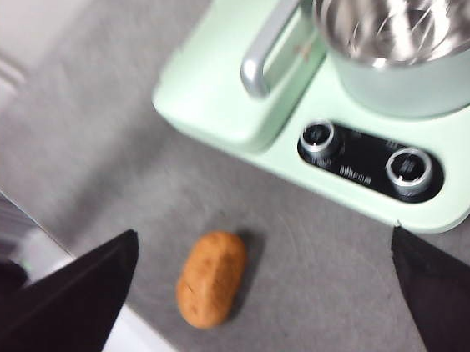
Does the TCP fall short of the orange-brown potato after 30 centimeters along its heading? True or false?
false
Lateral shift needed to align the end effector with the orange-brown potato? Answer in a sentence.
I'd say 5.0 centimeters to the left.
Is the orange-brown potato higher or lower than the gripper's aim point in the wrist camera, and by what distance? Tell me briefly.
Just 16.5 centimeters down.
